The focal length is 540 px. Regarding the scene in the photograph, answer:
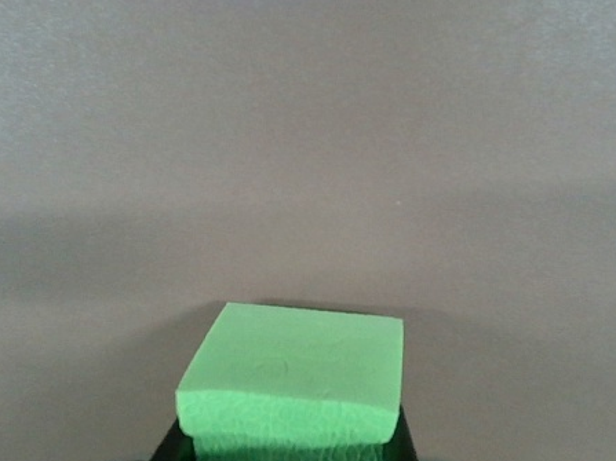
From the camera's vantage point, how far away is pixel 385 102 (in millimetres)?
182

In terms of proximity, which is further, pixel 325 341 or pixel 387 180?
pixel 387 180

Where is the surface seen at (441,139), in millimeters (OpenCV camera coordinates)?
(46, -31, 184)

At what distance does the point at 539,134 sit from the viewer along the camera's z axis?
0.601 feet

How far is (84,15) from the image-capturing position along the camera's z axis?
17.9cm

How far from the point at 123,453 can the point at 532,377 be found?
6.38 inches

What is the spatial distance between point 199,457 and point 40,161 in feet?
0.381

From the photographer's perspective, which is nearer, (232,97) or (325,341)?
(325,341)

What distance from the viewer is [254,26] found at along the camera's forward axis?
17.8 cm

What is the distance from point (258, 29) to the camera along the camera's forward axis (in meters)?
0.178

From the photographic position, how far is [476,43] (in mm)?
178

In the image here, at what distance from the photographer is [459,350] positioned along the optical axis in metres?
0.199

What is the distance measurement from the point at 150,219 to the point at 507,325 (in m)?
0.136

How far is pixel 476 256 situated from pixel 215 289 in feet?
0.313

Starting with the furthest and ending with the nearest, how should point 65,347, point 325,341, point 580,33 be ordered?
point 65,347
point 580,33
point 325,341

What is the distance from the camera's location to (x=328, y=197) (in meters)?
0.188

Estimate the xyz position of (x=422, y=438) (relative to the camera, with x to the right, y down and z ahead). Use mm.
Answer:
(45, 82, 206)

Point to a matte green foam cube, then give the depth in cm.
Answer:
(292, 384), 13.1 cm
